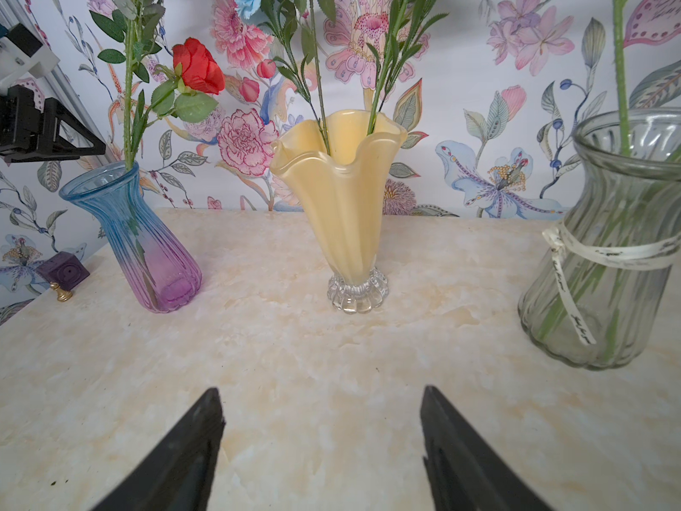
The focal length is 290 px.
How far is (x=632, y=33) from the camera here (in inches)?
13.84

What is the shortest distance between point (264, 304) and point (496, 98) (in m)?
0.45

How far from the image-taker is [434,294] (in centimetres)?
41.7

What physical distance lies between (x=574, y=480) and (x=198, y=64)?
1.916ft

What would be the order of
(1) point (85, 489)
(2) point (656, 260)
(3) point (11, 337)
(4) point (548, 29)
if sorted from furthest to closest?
(3) point (11, 337) → (4) point (548, 29) → (1) point (85, 489) → (2) point (656, 260)

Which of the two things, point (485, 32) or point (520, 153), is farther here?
point (520, 153)

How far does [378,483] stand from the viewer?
0.27 meters

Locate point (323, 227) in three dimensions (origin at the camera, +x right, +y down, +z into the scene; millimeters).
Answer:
(-20, -31, 323)

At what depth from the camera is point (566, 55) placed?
0.38 metres

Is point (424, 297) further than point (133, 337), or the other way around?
point (133, 337)

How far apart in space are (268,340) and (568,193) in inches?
20.10

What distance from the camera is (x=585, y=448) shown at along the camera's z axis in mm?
274

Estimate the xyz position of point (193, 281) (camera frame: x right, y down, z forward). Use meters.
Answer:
(-0.259, 0.042, 0.482)

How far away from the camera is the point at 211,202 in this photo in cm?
70.5

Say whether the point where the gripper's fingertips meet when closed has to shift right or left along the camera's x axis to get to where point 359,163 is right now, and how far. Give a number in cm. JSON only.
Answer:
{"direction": "right", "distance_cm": 2.3}

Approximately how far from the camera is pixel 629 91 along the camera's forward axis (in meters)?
0.38

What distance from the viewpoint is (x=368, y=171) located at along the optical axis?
27.6 centimetres

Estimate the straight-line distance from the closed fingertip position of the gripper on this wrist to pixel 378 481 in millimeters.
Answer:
235

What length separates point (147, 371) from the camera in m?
0.40

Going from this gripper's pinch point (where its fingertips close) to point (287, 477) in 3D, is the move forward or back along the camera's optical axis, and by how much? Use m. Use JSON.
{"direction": "forward", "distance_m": 0.189}

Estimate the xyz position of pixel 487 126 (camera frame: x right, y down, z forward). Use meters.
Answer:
(0.222, -0.183, 0.445)

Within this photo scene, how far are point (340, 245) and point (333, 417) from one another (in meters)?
0.18

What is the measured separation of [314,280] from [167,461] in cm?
40.9

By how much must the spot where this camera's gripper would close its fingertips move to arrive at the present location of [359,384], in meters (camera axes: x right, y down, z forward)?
(0.028, 0.093, 0.245)

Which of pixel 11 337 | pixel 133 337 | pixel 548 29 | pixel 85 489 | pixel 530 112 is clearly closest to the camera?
pixel 85 489

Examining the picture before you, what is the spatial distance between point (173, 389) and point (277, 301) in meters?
0.18

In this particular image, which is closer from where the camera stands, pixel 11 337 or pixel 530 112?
pixel 530 112
